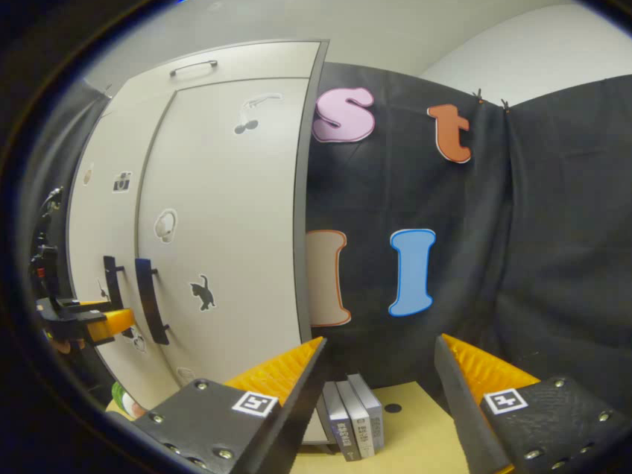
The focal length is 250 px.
Prompt: What's the distance to the spot at pixel column 506, row 392 from the camera position? Round it.
Response: 2in

Prompt: The spot at pixel column 428, row 324 vs the spot at pixel column 229, row 264: how much deeper into the scene is the first? Round it.
Response: 15in

Prompt: At what distance from the camera does the spot at pixel column 461, row 148 appear? Round it.
Response: 27in

Prompt: Tell me the distance from the viewpoint to the spot at pixel column 206, row 243. Round it.
Response: 12in

